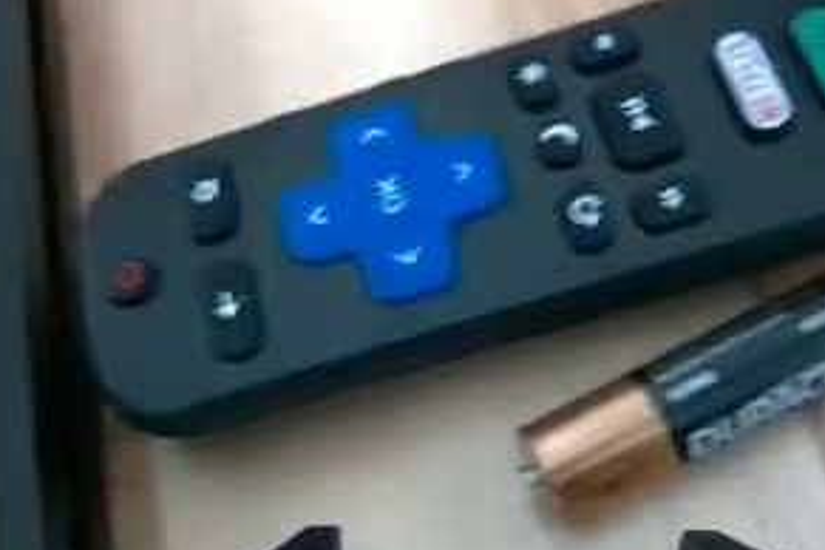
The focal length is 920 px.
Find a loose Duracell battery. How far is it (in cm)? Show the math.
Pixel: (724, 412)
Opposite edges: (686, 343), (734, 440)
Span in pixels = sqrt((734 - 686)**2 + (440 - 343)**2) = 108 px
True span ~ 1.3 cm
Distance = focal length * true span / span in pixels = 920 * 1.3 / 108 = 11.1 cm
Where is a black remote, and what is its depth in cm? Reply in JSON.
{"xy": [616, 154], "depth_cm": 11.3}
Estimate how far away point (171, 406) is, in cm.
11.3
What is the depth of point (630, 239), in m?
0.111
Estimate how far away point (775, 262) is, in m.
0.116
